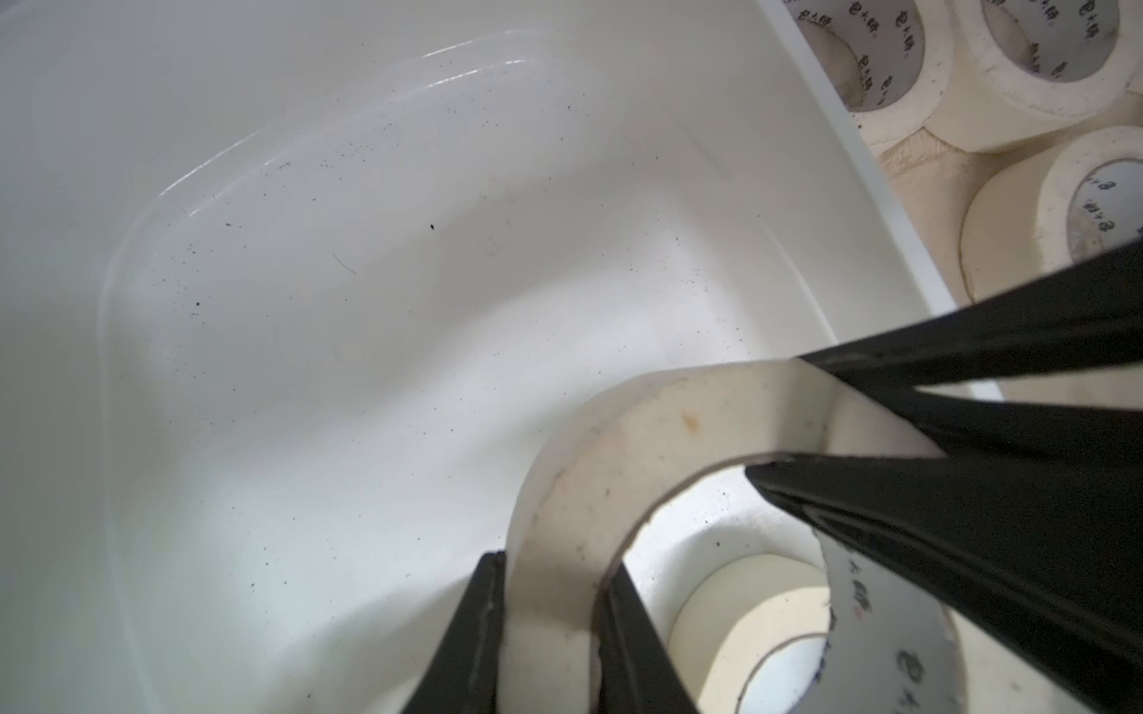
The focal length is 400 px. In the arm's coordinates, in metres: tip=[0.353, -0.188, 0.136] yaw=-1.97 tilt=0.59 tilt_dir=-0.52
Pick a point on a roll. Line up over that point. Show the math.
Roll: at (1018, 35)
Going straight down, the gripper lands at: (555, 572)
Gap right in the picture ≈ 0.294 m
Gap up in the picture ≈ 0.241 m
Picture right, in the arm's axes = (cos(yaw), sin(yaw)) = (cos(-1.97), sin(-1.97)) = (-0.389, -0.921)
Picture up, in the arm's axes = (-sin(yaw), cos(yaw)) = (0.921, -0.389)
Move = gap right * picture right + gap up * picture up = 0.294 * (-0.389, -0.921) + 0.241 * (0.921, -0.389) = (0.108, -0.365) m
New position = tip + move = (0.353, -0.188) + (0.108, -0.365) = (0.461, -0.553) m
Distance to move = sqrt(0.108^2 + (-0.365)^2) = 0.381 m
Lined up before moving (within 0.02 m)? 0.381 >= 0.02, so no
